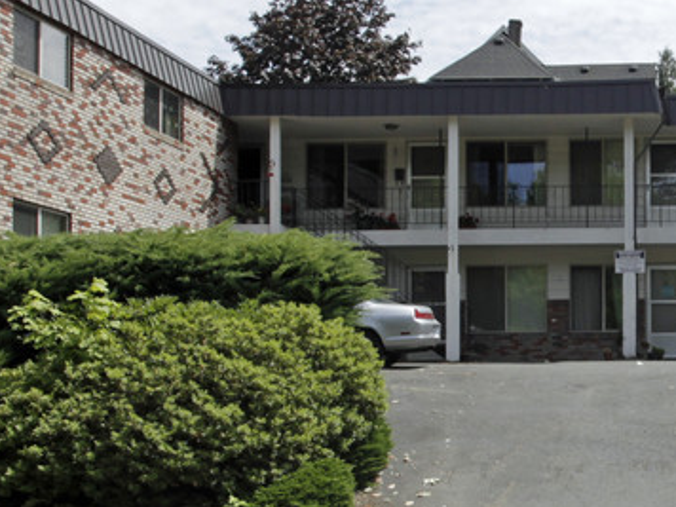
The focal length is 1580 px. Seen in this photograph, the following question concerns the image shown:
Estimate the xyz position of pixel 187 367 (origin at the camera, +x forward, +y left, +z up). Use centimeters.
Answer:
(1258, 109, -85)

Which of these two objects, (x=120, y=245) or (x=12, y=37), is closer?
(x=120, y=245)

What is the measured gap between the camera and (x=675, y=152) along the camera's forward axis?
93.9 feet

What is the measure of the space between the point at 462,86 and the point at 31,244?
12.8 metres

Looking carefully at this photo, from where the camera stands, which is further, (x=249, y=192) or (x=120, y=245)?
(x=249, y=192)

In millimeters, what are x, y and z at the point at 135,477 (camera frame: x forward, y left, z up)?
(11946, 1373, -1584)

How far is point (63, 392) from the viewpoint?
41.5 feet

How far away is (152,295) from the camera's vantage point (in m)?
14.8

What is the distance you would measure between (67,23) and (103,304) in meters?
7.70

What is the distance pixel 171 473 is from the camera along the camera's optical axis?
11.9 m

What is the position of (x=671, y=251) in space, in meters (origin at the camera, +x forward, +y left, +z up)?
(28.19, -5.97, 0.01)

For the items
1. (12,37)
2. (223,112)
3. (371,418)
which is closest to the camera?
(371,418)

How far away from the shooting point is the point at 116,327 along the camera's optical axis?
524 inches

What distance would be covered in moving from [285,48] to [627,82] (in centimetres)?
2384

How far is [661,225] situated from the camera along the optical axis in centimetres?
2746

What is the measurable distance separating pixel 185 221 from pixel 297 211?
14.2ft

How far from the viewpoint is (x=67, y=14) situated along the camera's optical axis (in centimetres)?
2041

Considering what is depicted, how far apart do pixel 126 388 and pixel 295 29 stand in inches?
1448

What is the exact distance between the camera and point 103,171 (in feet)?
71.1

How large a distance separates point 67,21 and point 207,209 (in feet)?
21.6

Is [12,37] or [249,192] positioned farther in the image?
[249,192]

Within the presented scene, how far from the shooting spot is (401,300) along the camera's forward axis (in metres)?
28.8

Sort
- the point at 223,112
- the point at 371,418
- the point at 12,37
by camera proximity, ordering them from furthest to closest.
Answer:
the point at 223,112 > the point at 12,37 > the point at 371,418
